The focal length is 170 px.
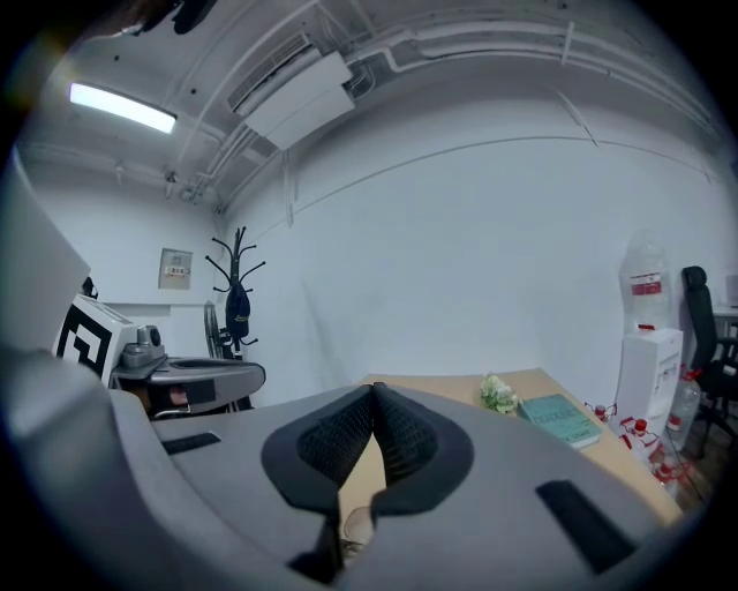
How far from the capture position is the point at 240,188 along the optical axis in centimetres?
225.8

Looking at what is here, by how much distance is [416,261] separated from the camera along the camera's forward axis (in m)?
1.13

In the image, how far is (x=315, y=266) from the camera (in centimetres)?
151.9

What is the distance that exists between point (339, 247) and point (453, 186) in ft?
3.25

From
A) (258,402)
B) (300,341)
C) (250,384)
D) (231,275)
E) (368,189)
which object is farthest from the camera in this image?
(258,402)

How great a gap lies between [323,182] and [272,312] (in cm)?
147.6

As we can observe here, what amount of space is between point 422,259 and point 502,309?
0.58 metres

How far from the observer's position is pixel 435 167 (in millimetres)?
1105

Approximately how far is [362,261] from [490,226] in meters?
0.91

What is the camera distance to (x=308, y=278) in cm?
154.8

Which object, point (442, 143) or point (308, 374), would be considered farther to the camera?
point (308, 374)

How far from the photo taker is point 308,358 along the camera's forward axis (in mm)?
1492

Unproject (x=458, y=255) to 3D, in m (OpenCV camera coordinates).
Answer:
(0.541, -0.254, 1.018)

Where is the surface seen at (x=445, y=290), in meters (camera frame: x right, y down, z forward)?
(0.458, -0.036, 1.039)

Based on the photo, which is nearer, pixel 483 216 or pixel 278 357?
pixel 483 216

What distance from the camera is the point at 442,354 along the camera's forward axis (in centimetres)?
101.6

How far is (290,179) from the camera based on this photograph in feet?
6.11

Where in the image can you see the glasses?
[358, 525]
